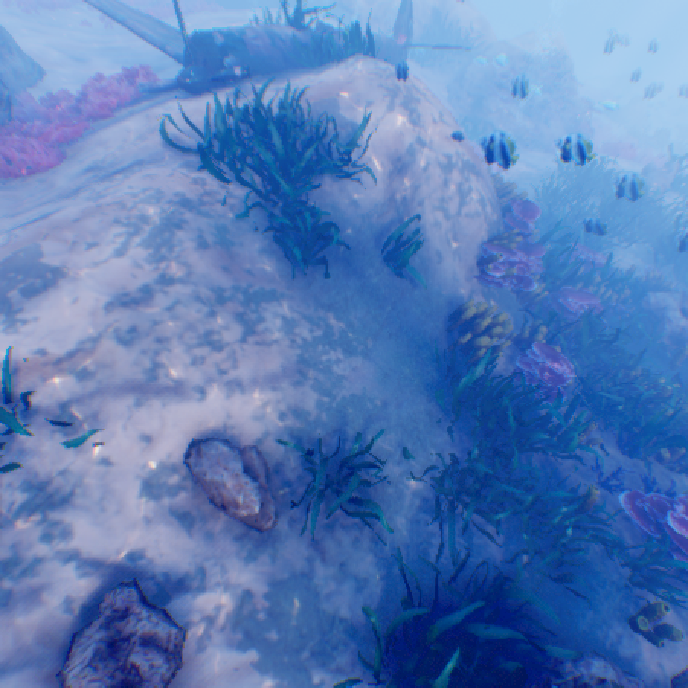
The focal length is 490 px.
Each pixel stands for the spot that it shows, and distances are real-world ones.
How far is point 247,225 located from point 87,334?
295 centimetres

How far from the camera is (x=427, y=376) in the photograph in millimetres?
8080

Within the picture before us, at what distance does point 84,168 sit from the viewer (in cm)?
927

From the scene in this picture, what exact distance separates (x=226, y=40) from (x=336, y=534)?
998 cm

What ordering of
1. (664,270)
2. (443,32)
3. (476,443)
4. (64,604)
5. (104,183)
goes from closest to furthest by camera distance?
(64,604), (476,443), (104,183), (664,270), (443,32)

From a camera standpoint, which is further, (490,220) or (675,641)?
(490,220)

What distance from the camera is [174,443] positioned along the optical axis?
5839 mm

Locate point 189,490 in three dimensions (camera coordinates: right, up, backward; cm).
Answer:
(-177, -173, -574)

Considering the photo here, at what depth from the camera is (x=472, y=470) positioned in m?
6.87

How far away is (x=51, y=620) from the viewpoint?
4728 mm

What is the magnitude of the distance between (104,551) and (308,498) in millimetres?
2305

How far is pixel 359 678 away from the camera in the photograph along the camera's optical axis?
481 centimetres

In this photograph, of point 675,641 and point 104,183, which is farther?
point 104,183

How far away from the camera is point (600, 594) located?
20.4 feet

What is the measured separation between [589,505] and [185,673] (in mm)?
5884

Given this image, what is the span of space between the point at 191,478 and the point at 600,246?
46.4ft

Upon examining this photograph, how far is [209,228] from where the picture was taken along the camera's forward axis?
7.55 metres

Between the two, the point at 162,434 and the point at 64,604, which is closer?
the point at 64,604

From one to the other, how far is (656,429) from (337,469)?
5.85m

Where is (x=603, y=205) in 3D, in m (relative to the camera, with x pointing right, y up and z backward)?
(8.56, 4.51, -15.74)

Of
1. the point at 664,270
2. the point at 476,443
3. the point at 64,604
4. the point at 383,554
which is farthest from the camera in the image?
the point at 664,270

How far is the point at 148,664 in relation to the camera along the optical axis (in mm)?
4276

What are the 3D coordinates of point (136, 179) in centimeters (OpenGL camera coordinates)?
(-317, 252, -817)
